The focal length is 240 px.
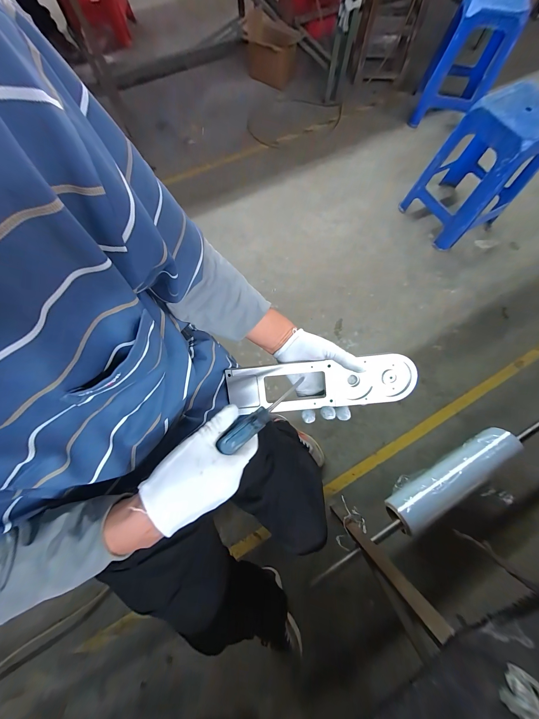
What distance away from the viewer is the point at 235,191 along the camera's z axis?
1276 millimetres

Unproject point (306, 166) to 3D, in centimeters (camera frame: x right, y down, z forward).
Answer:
(20.3, -105.6, 131.9)

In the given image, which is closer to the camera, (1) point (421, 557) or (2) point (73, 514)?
(2) point (73, 514)

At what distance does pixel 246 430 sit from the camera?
27.4cm

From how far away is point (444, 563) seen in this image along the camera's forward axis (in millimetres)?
679

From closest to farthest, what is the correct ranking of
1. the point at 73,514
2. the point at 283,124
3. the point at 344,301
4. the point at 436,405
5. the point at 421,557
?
1. the point at 73,514
2. the point at 421,557
3. the point at 436,405
4. the point at 344,301
5. the point at 283,124

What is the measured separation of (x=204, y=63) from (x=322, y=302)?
158.1cm

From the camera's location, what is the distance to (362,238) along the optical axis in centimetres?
116.8

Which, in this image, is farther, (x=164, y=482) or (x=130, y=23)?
(x=130, y=23)

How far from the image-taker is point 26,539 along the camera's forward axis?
221 mm

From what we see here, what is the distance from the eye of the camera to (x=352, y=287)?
43.46 inches

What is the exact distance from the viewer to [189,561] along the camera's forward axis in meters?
0.401

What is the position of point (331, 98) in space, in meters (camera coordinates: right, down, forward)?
(0.337, -1.428, 1.319)

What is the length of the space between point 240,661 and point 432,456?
0.894m

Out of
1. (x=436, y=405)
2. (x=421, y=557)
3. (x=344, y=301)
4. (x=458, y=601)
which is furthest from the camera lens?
(x=344, y=301)

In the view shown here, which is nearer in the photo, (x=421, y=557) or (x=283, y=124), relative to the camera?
(x=421, y=557)

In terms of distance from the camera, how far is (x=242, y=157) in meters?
1.334

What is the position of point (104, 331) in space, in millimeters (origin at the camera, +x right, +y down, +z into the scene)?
(-142, -24, 207)

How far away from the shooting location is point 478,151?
3.205 feet

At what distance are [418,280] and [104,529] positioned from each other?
4.248 ft

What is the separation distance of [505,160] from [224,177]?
1.195 m

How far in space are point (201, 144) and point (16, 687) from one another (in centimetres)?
227.7

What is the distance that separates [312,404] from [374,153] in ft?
5.132
